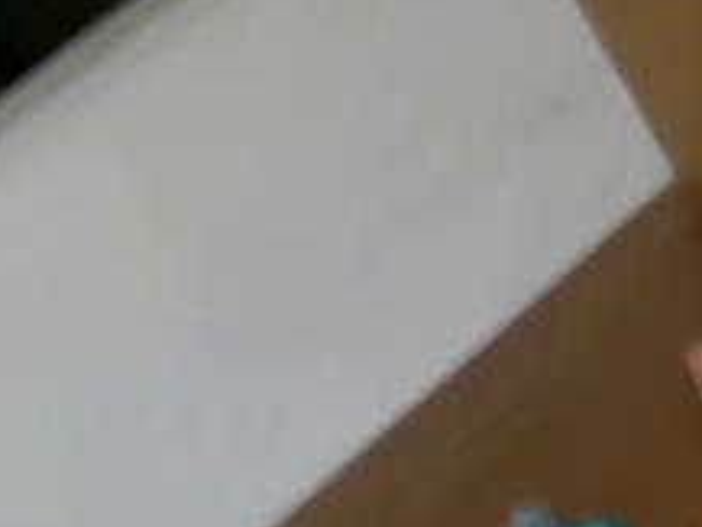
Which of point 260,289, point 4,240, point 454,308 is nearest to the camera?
point 4,240

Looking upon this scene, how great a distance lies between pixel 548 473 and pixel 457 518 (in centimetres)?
6.9

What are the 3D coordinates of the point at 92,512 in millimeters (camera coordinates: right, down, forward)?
(-196, 188, 776)

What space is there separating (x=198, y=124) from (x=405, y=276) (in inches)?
8.12

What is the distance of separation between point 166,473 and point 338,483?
139 millimetres

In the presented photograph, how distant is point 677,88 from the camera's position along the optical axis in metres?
0.851

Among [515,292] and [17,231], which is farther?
[515,292]

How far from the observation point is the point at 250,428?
2.682 feet

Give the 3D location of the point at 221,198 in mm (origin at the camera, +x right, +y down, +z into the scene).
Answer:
(-97, -47, 789)

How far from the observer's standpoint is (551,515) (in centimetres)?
61.4

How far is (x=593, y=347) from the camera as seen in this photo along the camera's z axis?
791mm

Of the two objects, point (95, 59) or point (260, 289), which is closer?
point (95, 59)

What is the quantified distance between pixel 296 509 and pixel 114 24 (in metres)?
0.396

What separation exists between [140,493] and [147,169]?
0.244m

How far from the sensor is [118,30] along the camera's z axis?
2.494 feet

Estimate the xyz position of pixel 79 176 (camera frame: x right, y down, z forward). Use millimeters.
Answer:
(-193, -61, 749)

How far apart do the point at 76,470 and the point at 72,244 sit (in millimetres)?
168

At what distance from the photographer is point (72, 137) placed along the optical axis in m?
0.744

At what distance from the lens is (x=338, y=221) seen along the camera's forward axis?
827 millimetres

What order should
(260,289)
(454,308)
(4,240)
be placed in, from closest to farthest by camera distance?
(4,240)
(260,289)
(454,308)

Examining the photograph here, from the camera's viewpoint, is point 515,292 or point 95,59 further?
point 515,292

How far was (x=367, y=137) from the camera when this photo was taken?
829 mm

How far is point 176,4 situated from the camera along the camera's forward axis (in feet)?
2.513
